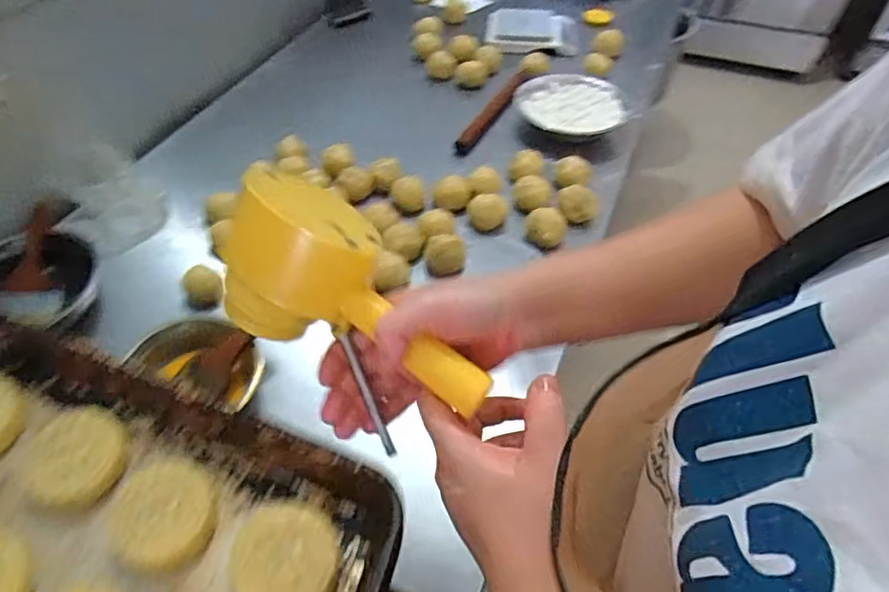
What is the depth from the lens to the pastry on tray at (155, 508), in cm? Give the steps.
Edges: (161, 456), (161, 573)
Physical size across the view ≈ 7.9 cm
Size in pixels = 573 - 456 = 117 px
Focal length ≈ 570 px
Distance from the camera = focal length · physical size / size in pixels = 570 · 7.9 / 117 = 38.5 cm
